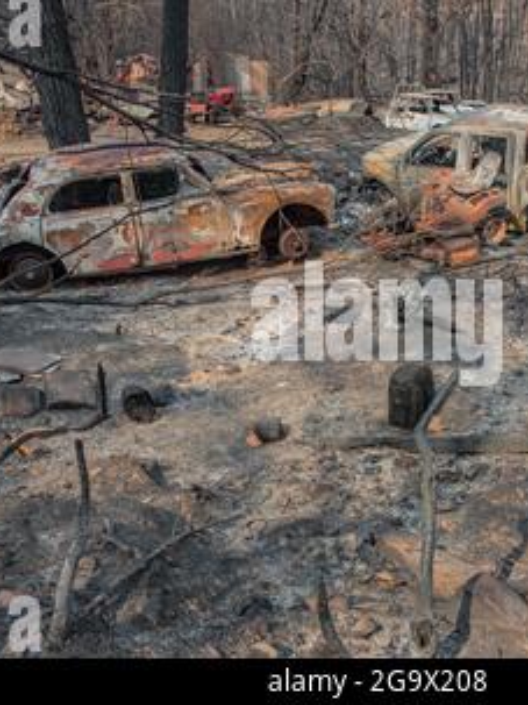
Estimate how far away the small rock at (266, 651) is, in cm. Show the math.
Edges: (249, 649), (280, 651)
Real size ≈ 16.0 cm
Size in the image = √((280 − 249)² + (651 − 649)²) = 31 px
Focal length ≈ 840 px
Distance from the camera = focal length × real size ÷ size in the image = 840 × 16.0 ÷ 31 = 433.5 cm
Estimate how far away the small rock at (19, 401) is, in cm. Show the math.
Edges: (0, 400), (44, 400)
Real size ≈ 38.2 cm
Size in the image = 44 − 0 = 44 px
Distance from the camera = focal length × real size ÷ size in the image = 840 × 38.2 ÷ 44 = 729.3 cm
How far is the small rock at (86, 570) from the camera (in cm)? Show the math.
Edges: (90, 555), (80, 589)
Real size ≈ 20.9 cm
Size in the image = √((90 − 80)² + (589 − 555)²) = 35 px
Distance from the camera = focal length × real size ÷ size in the image = 840 × 20.9 ÷ 35 = 501.6 cm
